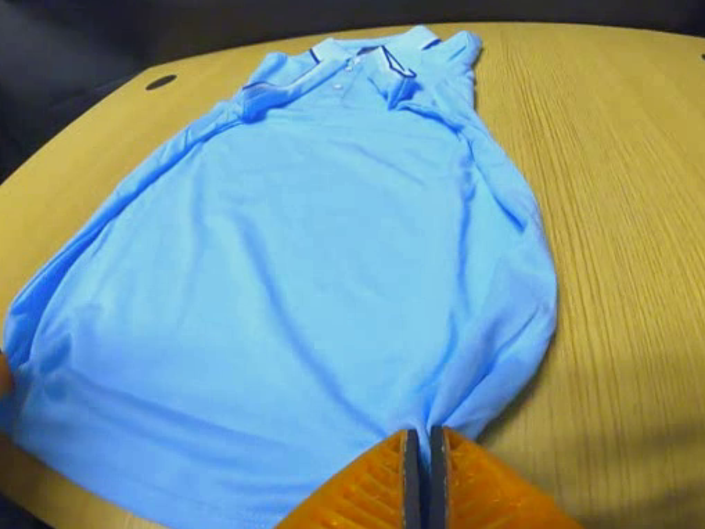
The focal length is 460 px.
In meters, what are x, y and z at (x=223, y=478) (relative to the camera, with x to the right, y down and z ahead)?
(-0.063, 0.110, 0.174)

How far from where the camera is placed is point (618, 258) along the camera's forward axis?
21.1cm

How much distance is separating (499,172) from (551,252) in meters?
0.079

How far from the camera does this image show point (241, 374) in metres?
0.215

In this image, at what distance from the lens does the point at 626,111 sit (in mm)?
319

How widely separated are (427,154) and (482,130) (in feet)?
0.156

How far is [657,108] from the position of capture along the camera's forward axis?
31.5 cm

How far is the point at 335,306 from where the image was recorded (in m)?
0.234

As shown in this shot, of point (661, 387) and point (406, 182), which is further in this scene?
point (406, 182)

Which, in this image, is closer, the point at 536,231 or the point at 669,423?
the point at 669,423

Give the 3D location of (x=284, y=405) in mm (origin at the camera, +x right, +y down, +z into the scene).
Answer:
(-34, 75, 198)

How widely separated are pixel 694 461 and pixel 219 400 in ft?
0.728

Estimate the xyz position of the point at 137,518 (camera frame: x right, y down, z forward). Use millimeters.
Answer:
(-112, 140, 163)

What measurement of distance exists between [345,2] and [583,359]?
26.77 inches

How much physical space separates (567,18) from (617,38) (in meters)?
0.103

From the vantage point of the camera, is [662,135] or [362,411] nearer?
[362,411]

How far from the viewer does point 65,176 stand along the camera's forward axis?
0.457 metres

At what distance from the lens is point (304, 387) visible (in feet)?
0.664

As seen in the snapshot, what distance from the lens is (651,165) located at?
0.260 m

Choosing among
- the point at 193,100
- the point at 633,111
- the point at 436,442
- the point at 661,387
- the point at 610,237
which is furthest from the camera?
the point at 193,100

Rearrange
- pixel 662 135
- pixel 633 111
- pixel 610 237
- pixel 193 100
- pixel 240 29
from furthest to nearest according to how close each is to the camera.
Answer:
1. pixel 240 29
2. pixel 193 100
3. pixel 633 111
4. pixel 662 135
5. pixel 610 237

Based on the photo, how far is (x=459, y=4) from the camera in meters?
0.561

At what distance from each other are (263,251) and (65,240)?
0.226 metres
